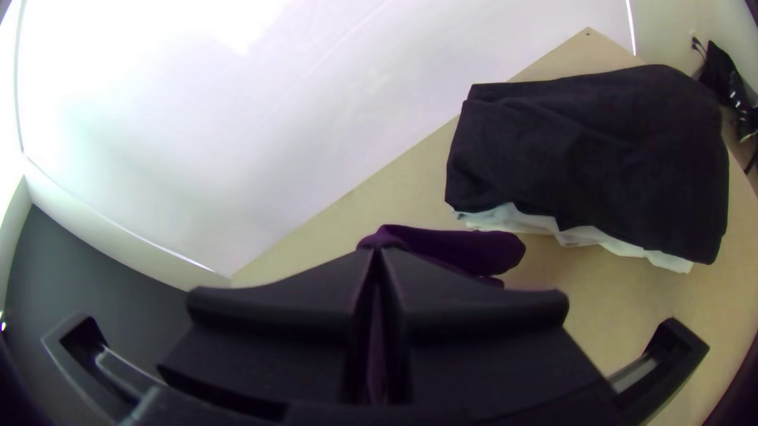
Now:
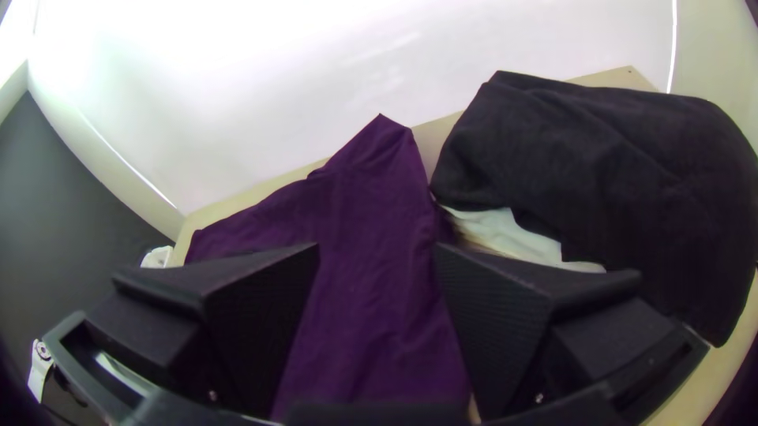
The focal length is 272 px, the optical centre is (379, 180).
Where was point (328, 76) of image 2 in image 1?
[326, 119]
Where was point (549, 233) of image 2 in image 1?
[545, 212]
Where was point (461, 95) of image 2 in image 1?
[447, 100]
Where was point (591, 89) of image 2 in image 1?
[552, 82]
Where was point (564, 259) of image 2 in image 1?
[560, 229]
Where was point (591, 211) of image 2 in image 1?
[569, 191]
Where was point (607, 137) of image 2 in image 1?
[570, 130]
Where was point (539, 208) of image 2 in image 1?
[531, 198]
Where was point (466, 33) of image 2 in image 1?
[435, 46]
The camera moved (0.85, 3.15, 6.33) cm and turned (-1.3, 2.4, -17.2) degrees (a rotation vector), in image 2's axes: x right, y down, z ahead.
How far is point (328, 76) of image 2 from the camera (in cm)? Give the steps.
Same point in image 1: (326, 119)
Lens distortion: too large to triangulate
Depth by eye ≈ 51.8 cm
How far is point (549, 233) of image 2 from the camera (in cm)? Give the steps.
Same point in image 1: (545, 212)
Lens distortion: too large to triangulate
Depth by eye ≈ 17.5 cm
